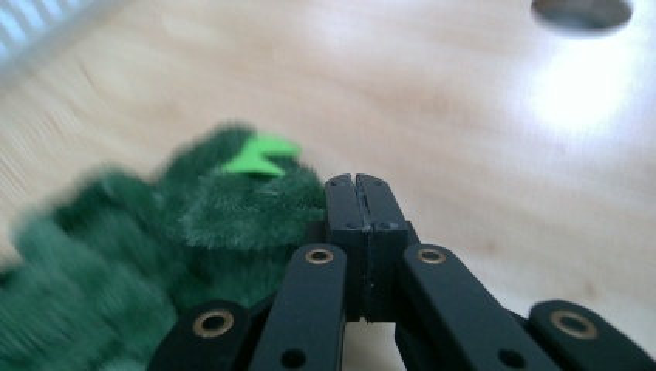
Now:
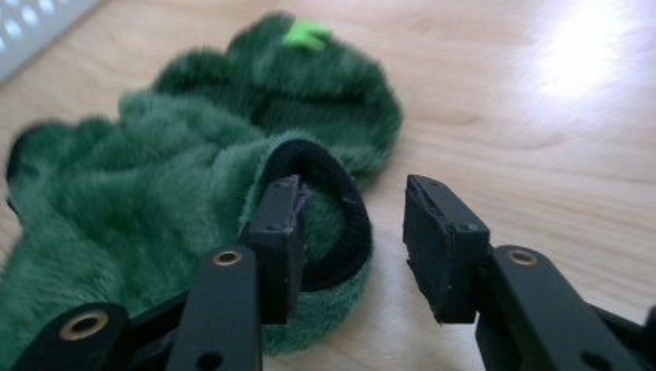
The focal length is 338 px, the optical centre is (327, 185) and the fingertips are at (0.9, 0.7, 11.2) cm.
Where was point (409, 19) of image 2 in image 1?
[421, 95]
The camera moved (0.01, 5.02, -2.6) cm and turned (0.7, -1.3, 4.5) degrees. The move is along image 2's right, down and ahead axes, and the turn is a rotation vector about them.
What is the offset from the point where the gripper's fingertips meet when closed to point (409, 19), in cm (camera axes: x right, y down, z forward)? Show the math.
In image 1: (421, 95)
Lens distortion: small
Corrected for the turn = (421, 95) rotated by (-0.7, 1.3, -4.5) degrees = (422, 91)
Shift in y = 91 - 19 = 72 px
Pixels from centre = 91 - 185 = -94 px
Depth = (focal length × move down - pixels from centre × move ahead) / shift = (338 × 5.02 - (-94) × (-2.6)) / 72 = (1696.76 - 244.4) / 72 = 1452.36 / 72 = 20.2 cm
Right of the camera = (x - centre x) × depth / focal length = (409 - 327) × 20.2 / 338 = 4.9 cm
Down from the camera = (y - centre y) × depth / focal length = (19 - 185) × 20.2 / 338 = -9.9 cm
From the fingertips = (right, down, depth) - fingertips = (4.9, -9.9, 20.2) - (0.9, 0.7, 11.2) = (4.0, -10.6, 9.0) cm
Is that point where the fingertips would close? no
